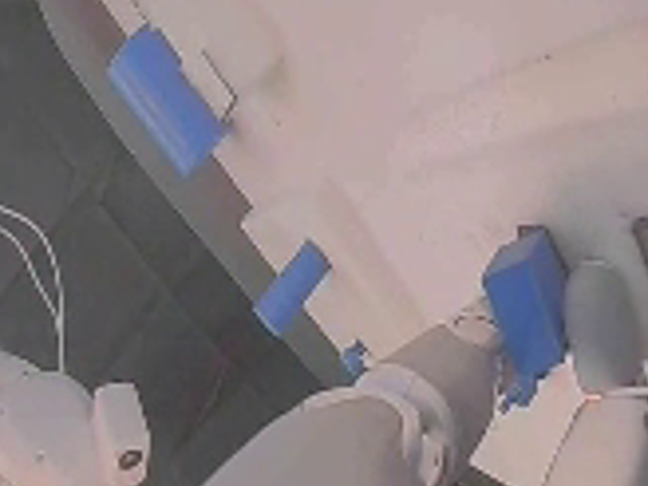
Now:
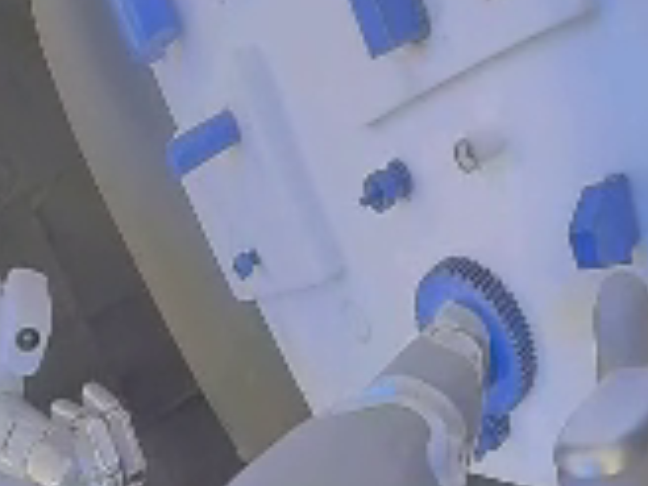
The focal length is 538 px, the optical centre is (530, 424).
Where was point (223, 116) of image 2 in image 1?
[309, 249]
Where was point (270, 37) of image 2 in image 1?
[353, 184]
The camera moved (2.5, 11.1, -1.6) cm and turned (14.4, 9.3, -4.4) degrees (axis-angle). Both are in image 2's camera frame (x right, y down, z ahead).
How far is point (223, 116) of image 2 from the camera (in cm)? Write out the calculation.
Same point in image 1: (309, 249)
Lens distortion: too large to triangulate
Depth ≈ 23.1 cm
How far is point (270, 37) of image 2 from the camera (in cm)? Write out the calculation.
Same point in image 1: (353, 184)
Lens distortion: too large to triangulate
Depth ≈ 20.7 cm
